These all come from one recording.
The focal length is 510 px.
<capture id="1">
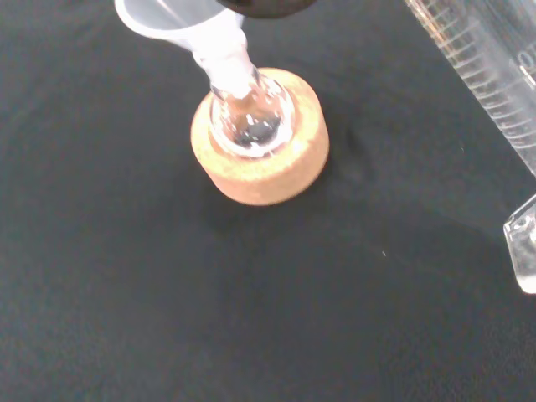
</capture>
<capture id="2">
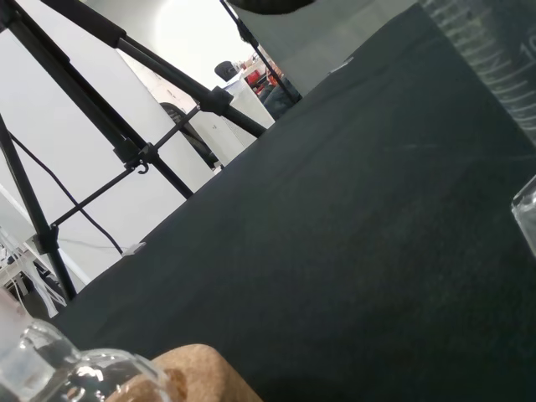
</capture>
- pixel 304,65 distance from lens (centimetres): 255.3
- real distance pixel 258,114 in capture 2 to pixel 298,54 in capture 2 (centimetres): 41.8
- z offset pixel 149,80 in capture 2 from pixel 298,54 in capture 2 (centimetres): 412.8
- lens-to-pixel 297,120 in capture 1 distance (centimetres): 29.0
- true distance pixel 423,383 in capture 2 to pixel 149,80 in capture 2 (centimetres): 691.2
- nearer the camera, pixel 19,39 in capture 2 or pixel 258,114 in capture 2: pixel 19,39 in capture 2
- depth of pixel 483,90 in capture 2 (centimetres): 28.8
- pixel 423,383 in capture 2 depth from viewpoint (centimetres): 13.2
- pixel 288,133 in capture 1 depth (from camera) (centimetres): 28.6
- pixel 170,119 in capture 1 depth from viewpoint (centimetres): 35.7
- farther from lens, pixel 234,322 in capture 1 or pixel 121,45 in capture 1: pixel 121,45 in capture 1
